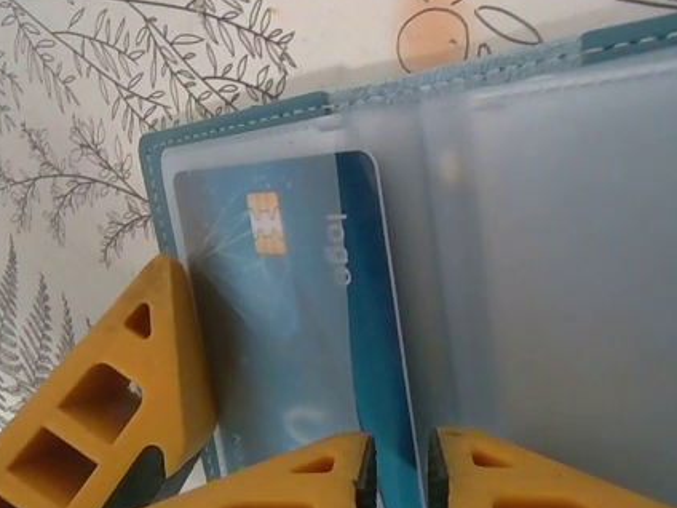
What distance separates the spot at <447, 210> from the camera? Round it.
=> 10 cm
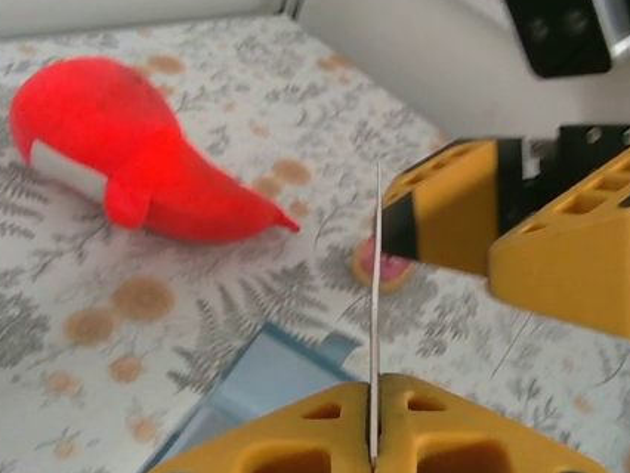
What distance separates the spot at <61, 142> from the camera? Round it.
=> 41 cm
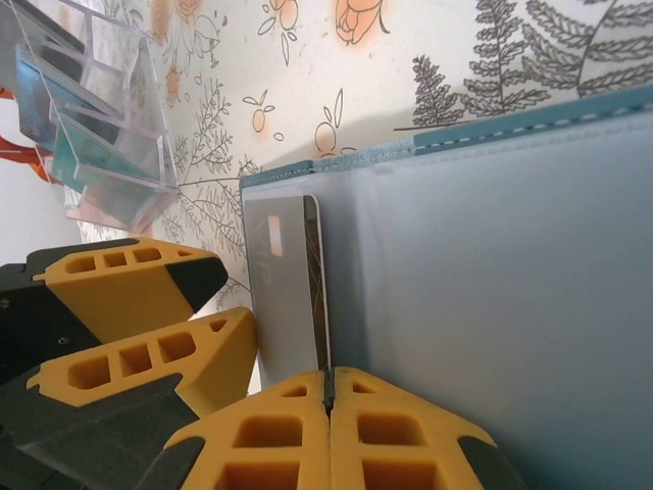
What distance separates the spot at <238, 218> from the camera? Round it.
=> 17 cm
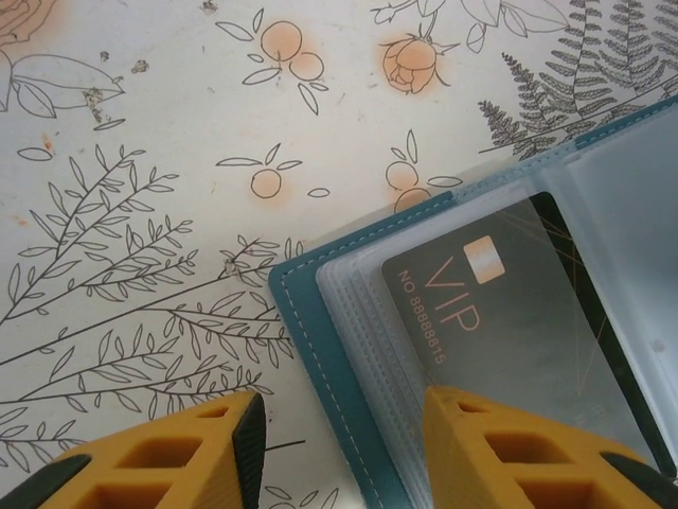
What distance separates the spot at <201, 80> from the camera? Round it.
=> 11 cm
